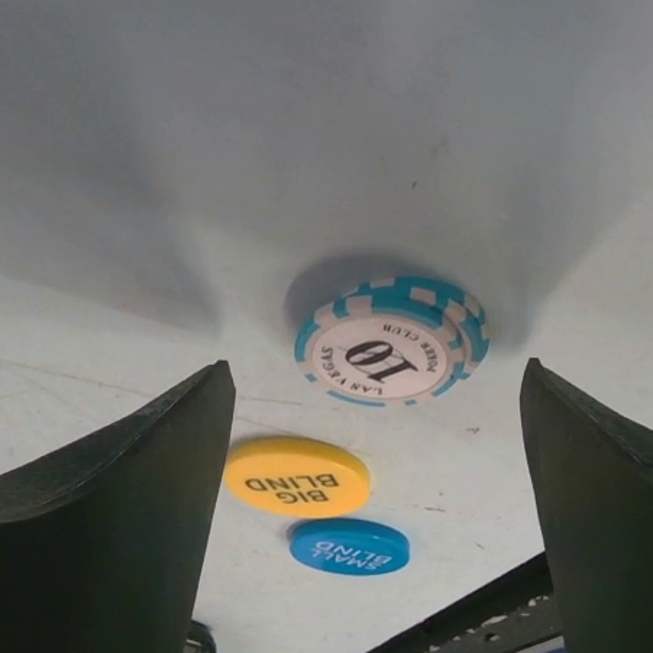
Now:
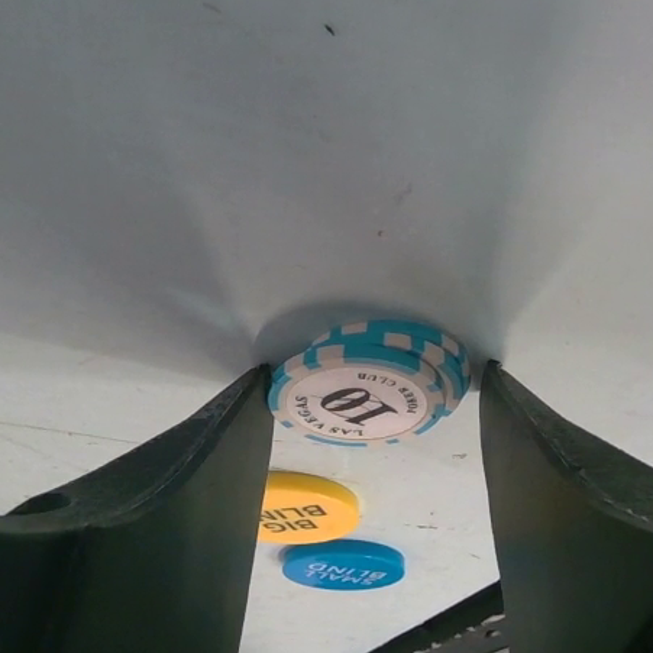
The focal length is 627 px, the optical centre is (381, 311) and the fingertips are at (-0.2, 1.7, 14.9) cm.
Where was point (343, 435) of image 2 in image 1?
[364, 393]
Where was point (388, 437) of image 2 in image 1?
[406, 398]
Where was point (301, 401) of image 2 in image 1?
[327, 353]
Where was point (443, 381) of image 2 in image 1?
[463, 340]
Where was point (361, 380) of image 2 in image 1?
[386, 333]
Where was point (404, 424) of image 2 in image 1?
[423, 384]
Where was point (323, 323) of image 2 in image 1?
[354, 275]
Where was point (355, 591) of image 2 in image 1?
[359, 577]
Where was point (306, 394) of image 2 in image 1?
[332, 345]
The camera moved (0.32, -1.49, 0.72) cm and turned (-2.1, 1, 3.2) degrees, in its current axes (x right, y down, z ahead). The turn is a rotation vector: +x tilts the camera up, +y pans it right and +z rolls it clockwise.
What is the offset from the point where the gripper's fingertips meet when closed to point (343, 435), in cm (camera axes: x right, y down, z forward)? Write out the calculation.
Match in image 1: (364, 393)
Lens distortion: small
With the camera's turn undone = (364, 393) rotated by (2.1, -1, -3.2) degrees = (357, 371)
Parallax in y = 371 − 435 = -64 px
Pixels from centre = 371 − 311 = 60 px
Depth = (focal length × move down − pixels from centre × move ahead) ÷ parallax = (627 × (-1.49) − 60 × 0.72) ÷ (-64) = (-934.23 − 43.2) ÷ (-64) = -977.43 ÷ (-64) = 15.3 cm
Right of the camera = (x − centre x) × depth ÷ focal length = (343 − 381) × 15.3 ÷ 627 = -0.9 cm
Down from the camera = (y − centre y) × depth ÷ focal length = (435 − 311) × 15.3 ÷ 627 = 3.0 cm
From the fingertips = (right, down, depth) − fingertips = (-0.9, 3.0, 15.3) − (-0.2, 1.7, 14.9) = (-0.7, 1.3, 0.4) cm
Between the fingers? maybe
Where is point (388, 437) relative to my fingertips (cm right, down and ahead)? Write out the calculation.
Match in image 1: (406, 398)
Lens distortion: small
With the camera's turn undone = (406, 398) rotated by (2.1, -1, -3.2) degrees = (399, 373)
Parallax in y = 373 − 437 = -64 px
Pixels from centre = 373 − 311 = 62 px
Depth = (focal length × move down − pixels from centre × move ahead) ÷ parallax = (627 × (-1.49) − 62 × 0.72) ÷ (-64) = (-934.23 − 44.64) ÷ (-64) = -978.87 ÷ (-64) = 15.3 cm
Right of the camera = (x − centre x) × depth ÷ focal length = (388 − 381) × 15.3 ÷ 627 = 0.2 cm
Down from the camera = (y − centre y) × depth ÷ focal length = (437 − 311) × 15.3 ÷ 627 = 3.1 cm
From the fingertips = (right, down, depth) − fingertips = (0.2, 3.1, 15.3) − (-0.2, 1.7, 14.9) = (0.4, 1.4, 0.4) cm
Between the fingers? maybe
